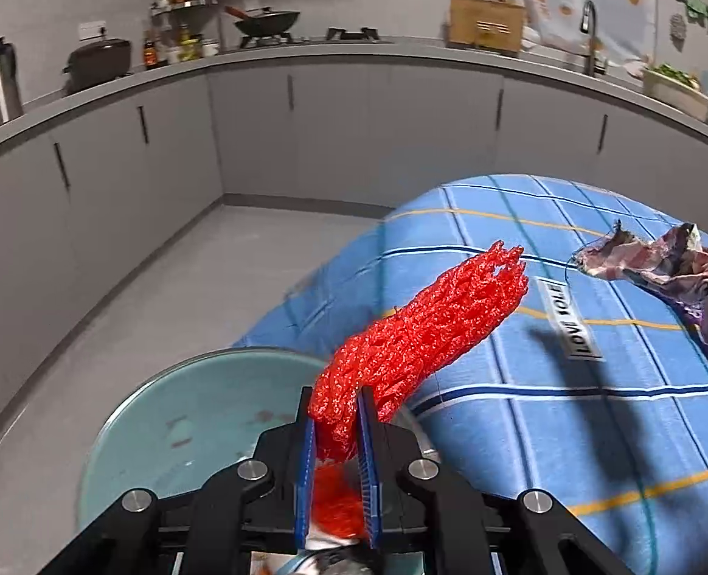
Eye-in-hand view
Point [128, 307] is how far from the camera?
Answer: Maybe 120.3 centimeters.
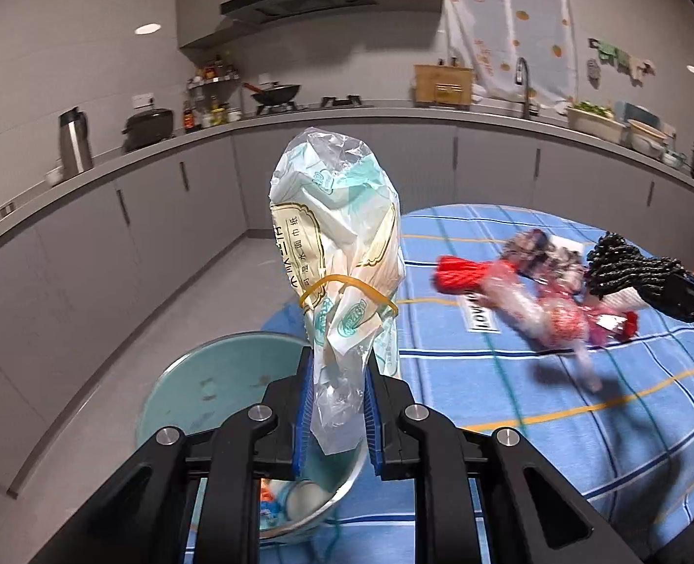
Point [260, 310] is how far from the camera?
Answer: Maybe 131.8 centimeters.
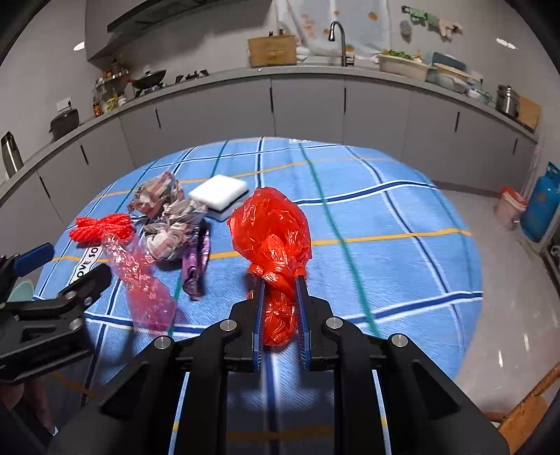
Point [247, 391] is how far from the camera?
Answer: Maybe 11.0 centimeters.
